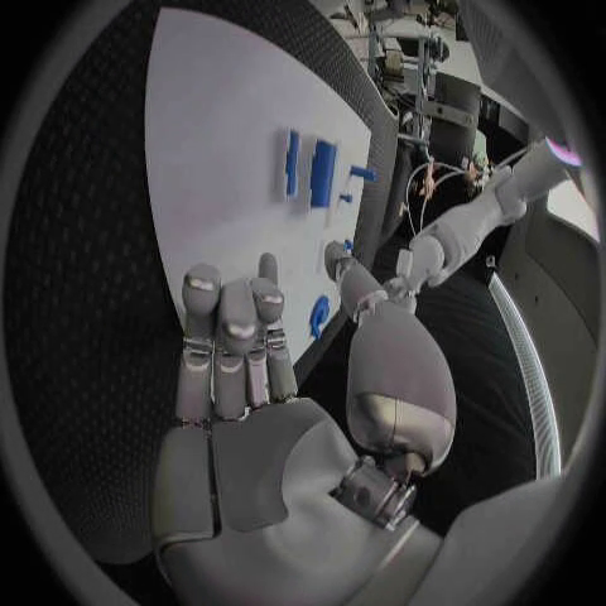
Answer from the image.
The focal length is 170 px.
depth of the cylinder @ (x=323, y=172) (cm) = 16
range to the bar @ (x=292, y=166) (cm) = 14
depth of point (x=178, y=344) (cm) = 13
depth at point (x=168, y=255) (cm) = 10
farther one between point (x=169, y=201) and point (x=159, y=371) = point (x=159, y=371)
depth gap point (x=350, y=220) vs point (x=340, y=186) (cm) = 8
estimated 3D distance, the cylinder @ (x=323, y=172) to point (x=178, y=344) (cm) = 20
the bar @ (x=292, y=166) → point (x=159, y=371) length (cm) = 20
